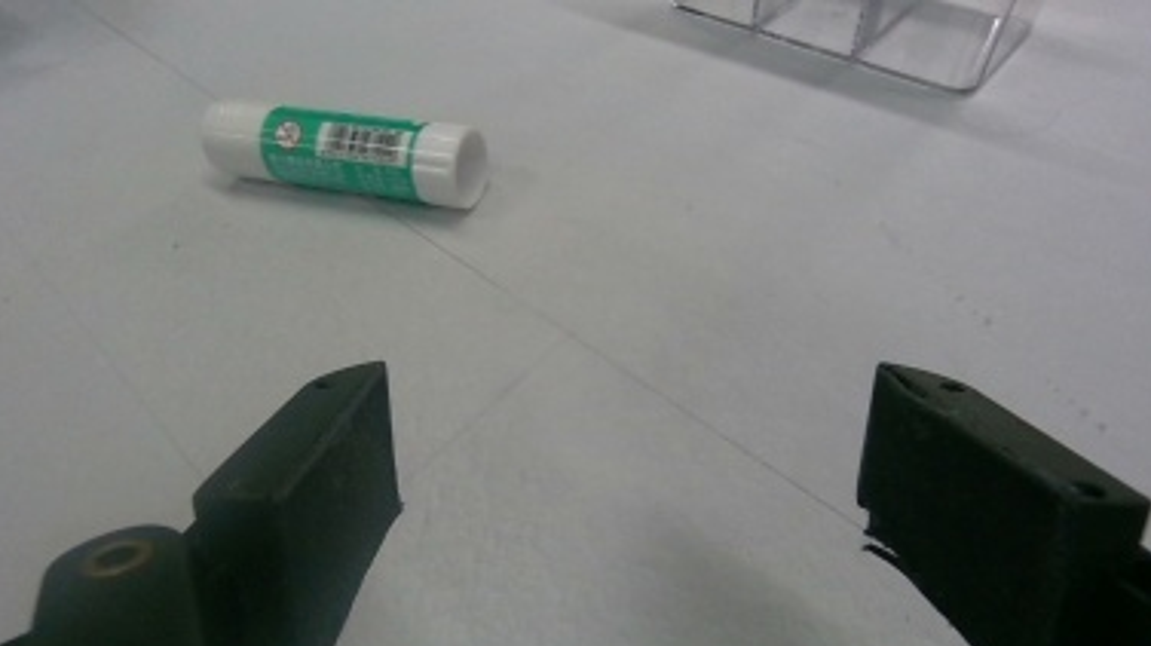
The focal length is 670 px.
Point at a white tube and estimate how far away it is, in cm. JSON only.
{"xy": [381, 157], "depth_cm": 20.4}
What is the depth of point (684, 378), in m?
0.172
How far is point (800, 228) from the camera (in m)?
0.200
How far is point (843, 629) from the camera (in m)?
0.133
